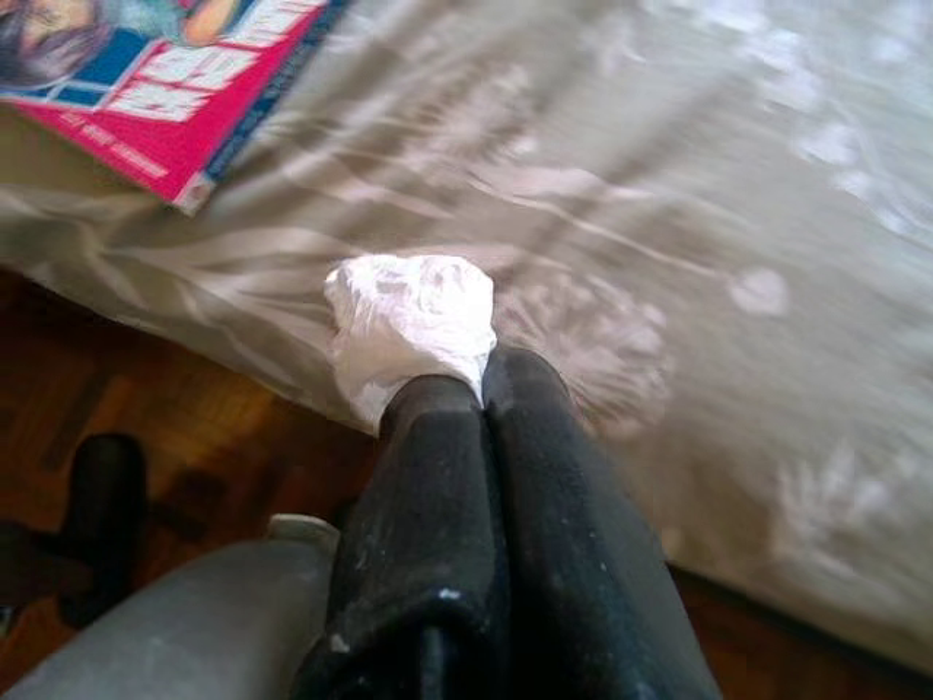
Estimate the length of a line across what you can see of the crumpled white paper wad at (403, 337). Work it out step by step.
True size ~ 2.8 cm
Endpoints: (331, 344), (492, 329)
Apparent size = sqrt((492 - 331)**2 + (344 - 329)**2) = 162 px
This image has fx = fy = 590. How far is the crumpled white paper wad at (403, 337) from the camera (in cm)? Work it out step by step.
Depth = focal length * true size / apparent size = 590 * 2.8 / 162 = 10.2 cm
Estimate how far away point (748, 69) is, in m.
0.257
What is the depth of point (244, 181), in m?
0.242
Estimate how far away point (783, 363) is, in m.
0.256
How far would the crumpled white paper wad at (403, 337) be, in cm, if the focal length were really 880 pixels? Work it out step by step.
Depth = focal length * true size / apparent size = 880 * 2.8 / 162 = 15.2 cm
